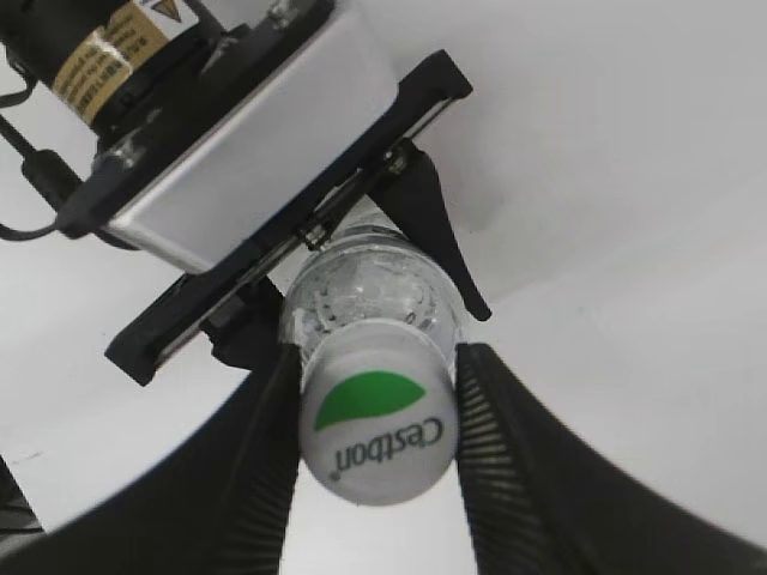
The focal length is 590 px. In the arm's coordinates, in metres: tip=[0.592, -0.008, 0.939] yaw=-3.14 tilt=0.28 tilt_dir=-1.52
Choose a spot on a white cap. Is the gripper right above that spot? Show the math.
White cap: pixel (378, 413)
Going straight down, the gripper lands at: (381, 389)
Gap right in the image ≈ -0.001 m
Gap up in the image ≈ 0.002 m
Image right, in the arm's axes = (cos(yaw), sin(yaw)) = (cos(-3.14), sin(-3.14)) = (-1.000, -0.002)
Image up, in the arm's axes = (-sin(yaw), cos(yaw)) = (0.002, -1.000)
Move = gap right * image right + gap up * image up = -0.001 * (-1.000, -0.002) + 0.002 * (0.002, -1.000) = (0.001, -0.002) m
New position = tip + move = (0.592, -0.008) + (0.001, -0.002) = (0.593, -0.010) m
Distance to move = sqrt(0.001^2 + (-0.002)^2) = 0.002 m
Lined up (within 0.02 m)? 0.002 < 0.02, so yes
